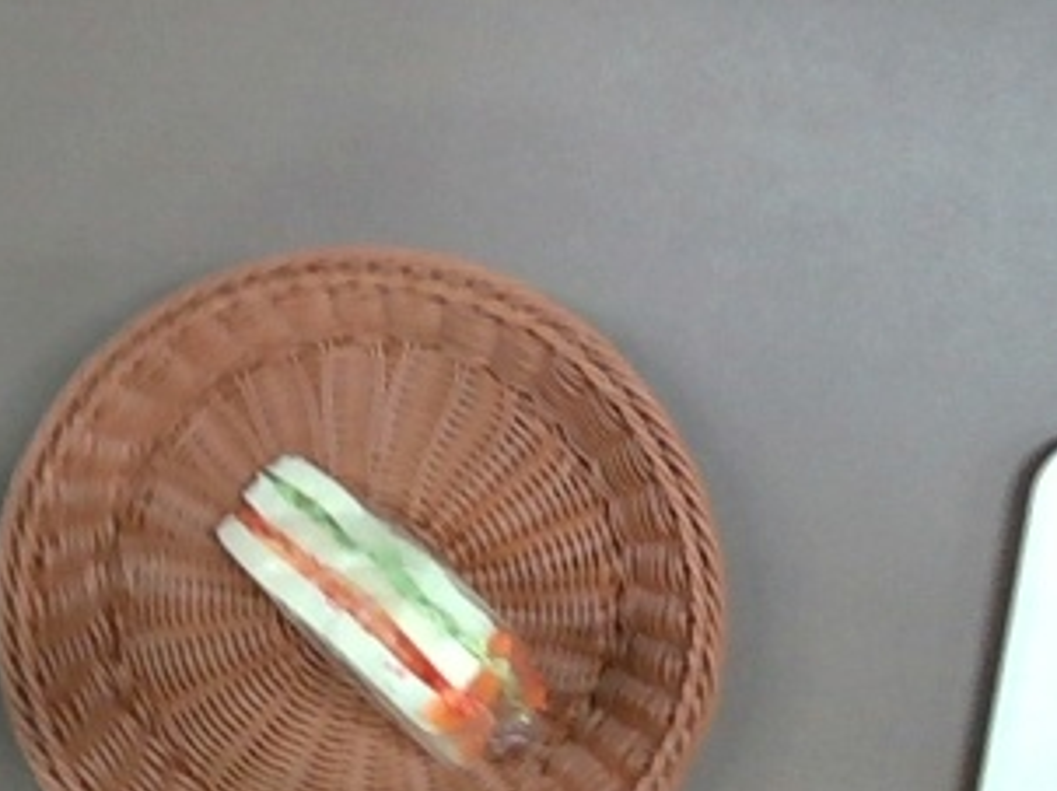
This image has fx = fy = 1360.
Q: If claim one is that the basket at (169, 719) is narrower than the sandwich and claim two is that the basket at (169, 719) is wider than the sandwich, which is mistaken, claim two or claim one?
A: claim one
Q: Would nudging the camera leftward bring the basket at (169, 719) closer to the middle of the view?
A: yes
